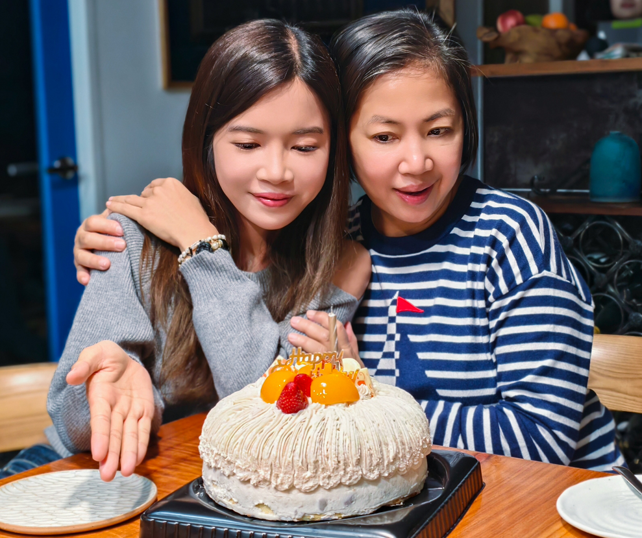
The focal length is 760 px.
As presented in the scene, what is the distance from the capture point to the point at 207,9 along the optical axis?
3021 millimetres

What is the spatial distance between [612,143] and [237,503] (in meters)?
1.18

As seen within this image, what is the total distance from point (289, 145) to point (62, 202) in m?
2.03

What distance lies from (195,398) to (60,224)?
1.84 m

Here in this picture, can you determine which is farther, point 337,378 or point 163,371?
point 163,371

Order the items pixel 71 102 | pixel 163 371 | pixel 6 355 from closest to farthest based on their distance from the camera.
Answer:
pixel 163 371 < pixel 71 102 < pixel 6 355

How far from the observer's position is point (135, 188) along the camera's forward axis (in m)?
3.16

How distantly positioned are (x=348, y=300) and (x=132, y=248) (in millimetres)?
362

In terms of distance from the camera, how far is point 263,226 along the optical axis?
1.18 meters

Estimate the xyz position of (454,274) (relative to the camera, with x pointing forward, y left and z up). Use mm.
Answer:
(1245, -219, -8)

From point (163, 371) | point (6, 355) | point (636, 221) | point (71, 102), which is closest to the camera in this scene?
point (163, 371)

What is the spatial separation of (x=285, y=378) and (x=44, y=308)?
3.38m

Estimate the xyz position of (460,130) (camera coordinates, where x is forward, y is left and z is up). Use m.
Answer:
(1.19, -0.22, 0.22)

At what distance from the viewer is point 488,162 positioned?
174cm

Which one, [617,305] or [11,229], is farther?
[11,229]

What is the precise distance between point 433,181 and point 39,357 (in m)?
2.90

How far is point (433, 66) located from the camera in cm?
118

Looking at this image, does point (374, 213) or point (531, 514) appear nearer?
point (531, 514)

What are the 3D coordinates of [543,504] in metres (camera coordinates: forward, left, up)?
(0.83, -0.24, -0.26)

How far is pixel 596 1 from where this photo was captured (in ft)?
7.90

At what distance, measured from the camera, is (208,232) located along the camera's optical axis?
121 cm

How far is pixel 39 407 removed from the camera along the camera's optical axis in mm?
1484

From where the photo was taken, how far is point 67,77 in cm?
291
